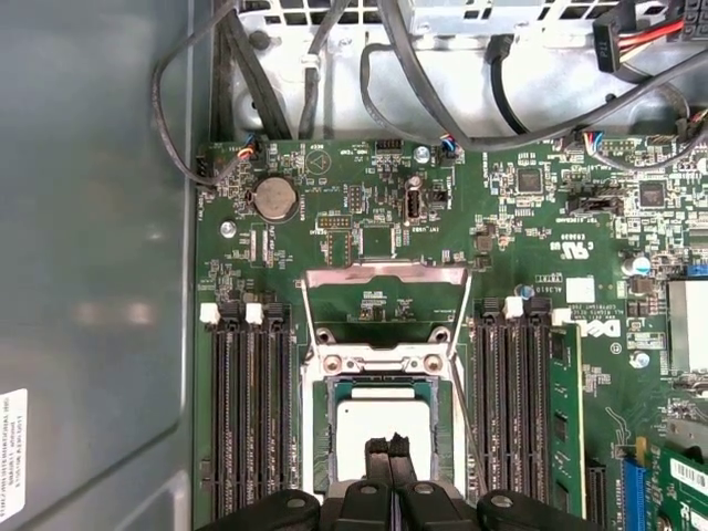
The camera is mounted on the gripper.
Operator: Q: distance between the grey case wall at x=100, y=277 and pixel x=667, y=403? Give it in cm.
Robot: The Euclidean distance from the grey case wall at x=100, y=277 to pixel x=667, y=403 measures 24.4 centimetres.
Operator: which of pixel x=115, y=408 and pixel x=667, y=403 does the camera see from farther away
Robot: Depth comparison of pixel x=115, y=408 and pixel x=667, y=403: the farther is pixel x=667, y=403.
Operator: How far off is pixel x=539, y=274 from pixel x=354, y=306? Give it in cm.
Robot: As the crow flies, pixel x=354, y=306 to pixel x=539, y=274 is 8.9 centimetres.
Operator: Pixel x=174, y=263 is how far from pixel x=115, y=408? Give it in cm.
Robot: Between pixel x=115, y=408 and pixel x=174, y=263, the distance is 6.9 centimetres.
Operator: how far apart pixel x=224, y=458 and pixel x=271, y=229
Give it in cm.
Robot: Measured point to point, pixel x=224, y=458 and pixel x=271, y=229 are 11.0 centimetres apart.
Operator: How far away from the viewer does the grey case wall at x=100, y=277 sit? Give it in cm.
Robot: Looking through the camera, the grey case wall at x=100, y=277 is about 14.1 centimetres away.
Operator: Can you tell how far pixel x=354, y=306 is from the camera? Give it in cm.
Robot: Looking through the camera, pixel x=354, y=306 is about 20.9 centimetres away.
